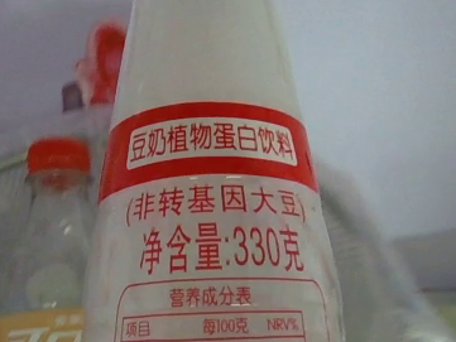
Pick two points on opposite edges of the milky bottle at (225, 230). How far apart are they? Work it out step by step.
Actual span ≈ 4.0 cm
Endpoints: (95, 230), (327, 230)
Span in the image = 327 − 95 = 232 px
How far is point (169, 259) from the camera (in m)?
0.075
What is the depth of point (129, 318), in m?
0.075
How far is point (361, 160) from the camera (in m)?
0.374
